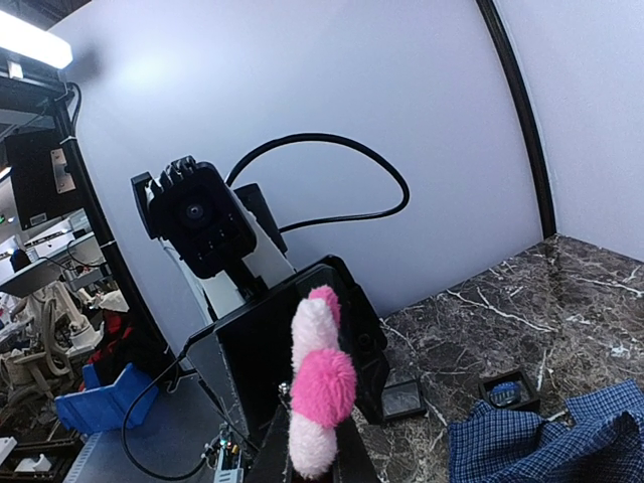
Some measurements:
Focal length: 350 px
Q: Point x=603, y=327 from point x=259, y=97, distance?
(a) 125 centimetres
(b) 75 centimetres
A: (b) 75 centimetres
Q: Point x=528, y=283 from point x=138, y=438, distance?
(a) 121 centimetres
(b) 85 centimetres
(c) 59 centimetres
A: (b) 85 centimetres
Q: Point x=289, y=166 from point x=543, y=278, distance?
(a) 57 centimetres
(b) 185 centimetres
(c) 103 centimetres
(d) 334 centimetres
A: (a) 57 centimetres
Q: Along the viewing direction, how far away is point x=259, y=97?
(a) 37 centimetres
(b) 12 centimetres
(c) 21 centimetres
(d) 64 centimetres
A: (d) 64 centimetres
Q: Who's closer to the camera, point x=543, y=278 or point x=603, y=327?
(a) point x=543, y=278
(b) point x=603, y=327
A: (b) point x=603, y=327
